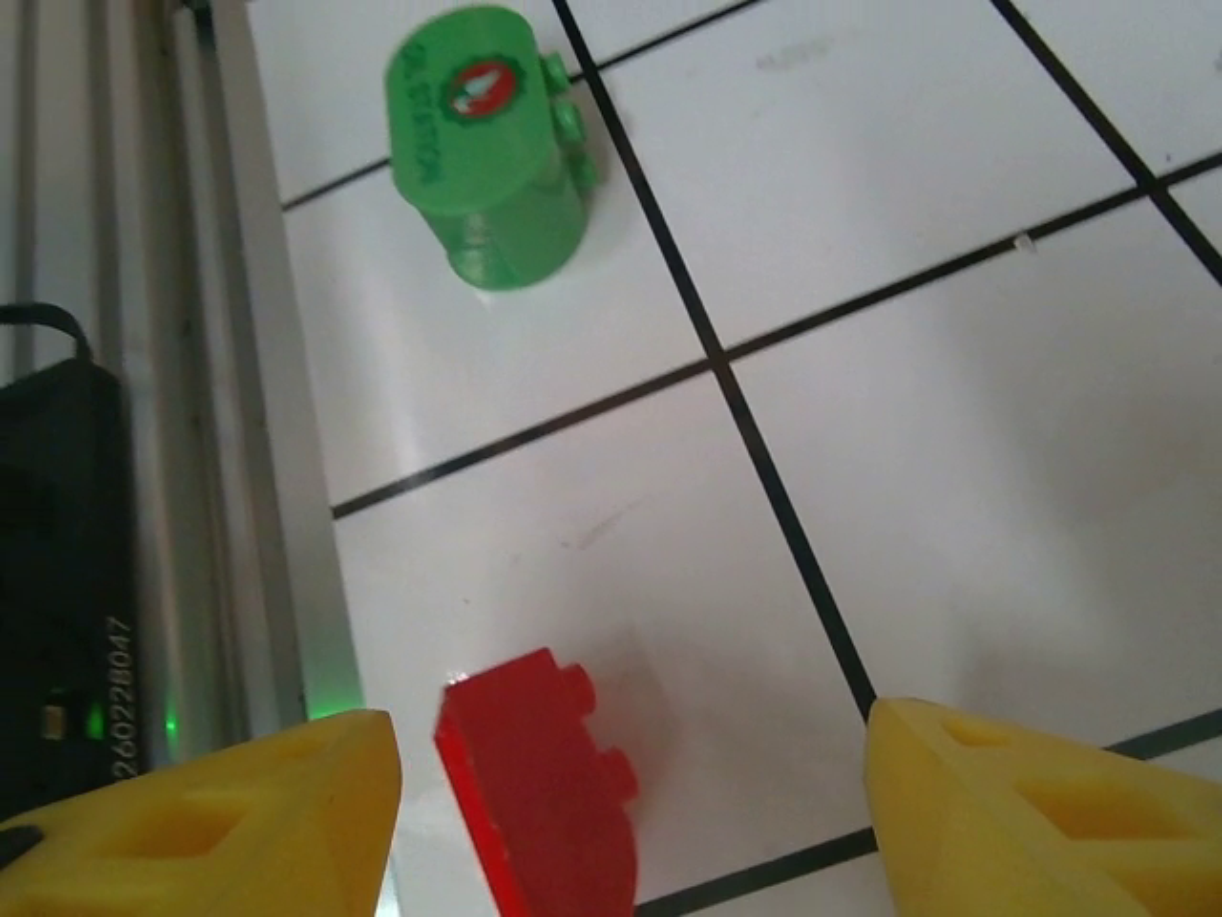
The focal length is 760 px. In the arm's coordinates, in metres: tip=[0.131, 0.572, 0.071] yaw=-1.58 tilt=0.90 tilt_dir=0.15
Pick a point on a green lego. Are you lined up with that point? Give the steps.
Green lego: pixel (489, 161)
Spot straight below the gripper: (686, 763)
Offset right in the picture ≈ -0.032 m
Offset up in the picture ≈ 0.122 m
Picture right, in the arm's axes = (cos(yaw), sin(yaw)) = (cos(-1.58), sin(-1.58)) = (-0.009, -1.000)
Picture up, in the arm's axes = (-sin(yaw), cos(yaw)) = (1.000, -0.009)
Move = offset right · picture right + offset up · picture up = -0.032 · (-0.009, -1.000) + 0.122 · (1.000, -0.009) = (0.122, 0.031) m
Target = tip + move = (0.131, 0.572) + (0.122, 0.031) = (0.253, 0.603) m
Distance to move = √(0.122² + 0.031²) = 0.126 m
Lined up (within 0.02 m)? 0.126 ≥ 0.02, so no
